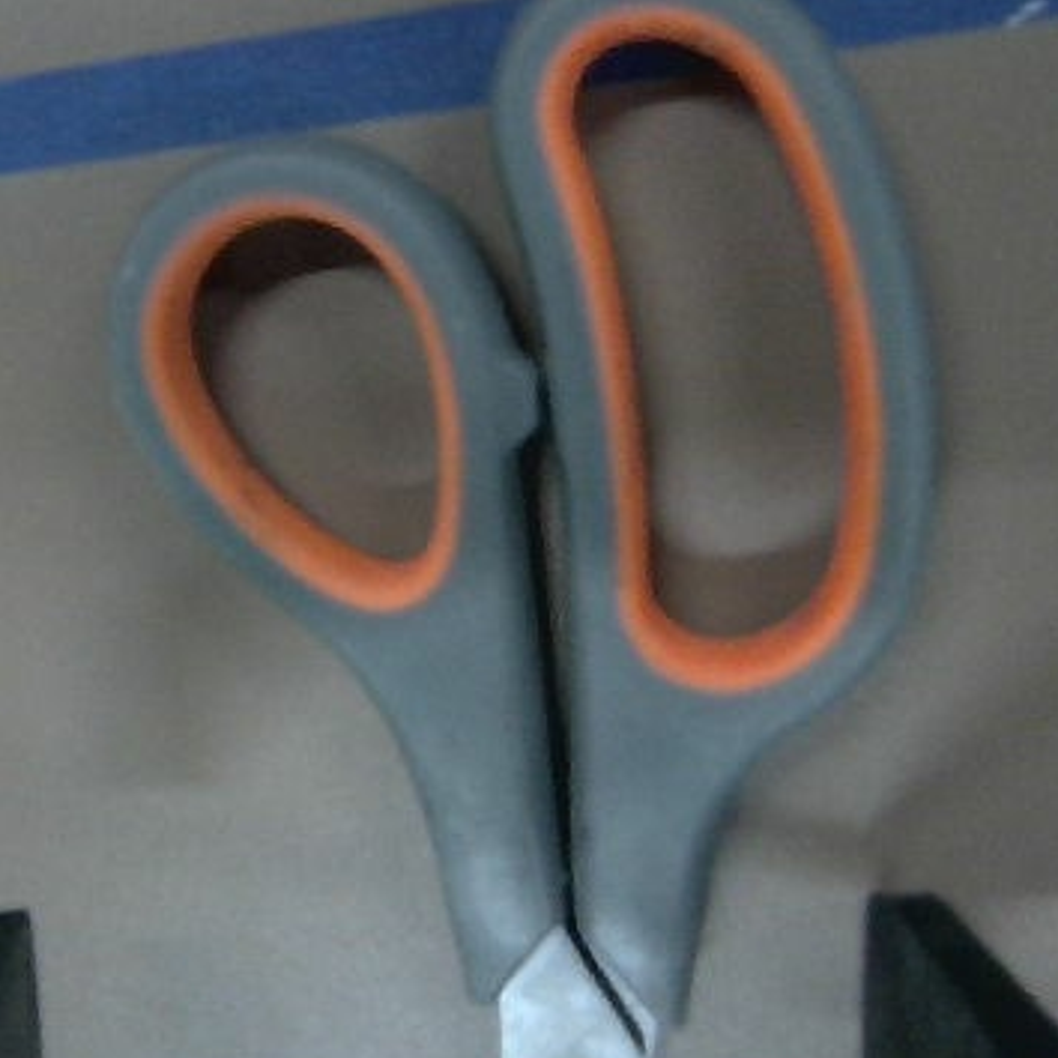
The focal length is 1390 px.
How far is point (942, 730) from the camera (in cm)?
13.9
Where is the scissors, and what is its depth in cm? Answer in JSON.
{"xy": [581, 907], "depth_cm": 14.7}
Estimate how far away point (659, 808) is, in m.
0.14
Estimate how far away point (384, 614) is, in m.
0.14
